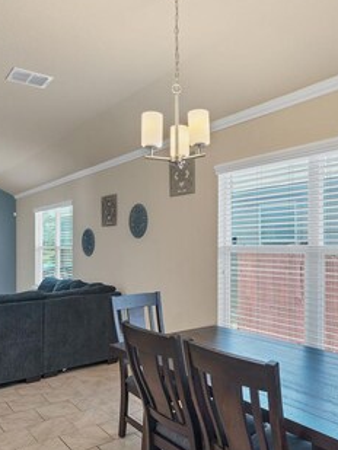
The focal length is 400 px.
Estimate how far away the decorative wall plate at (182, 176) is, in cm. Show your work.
Edges: (186, 160), (185, 195)
Real span ≈ 35.9 cm
Span in pixels = √((186 − 185)² + (195 − 160)²) = 35 px
Distance = focal length × real span / span in pixels = 400 × 35.9 / 35 = 410.3 cm
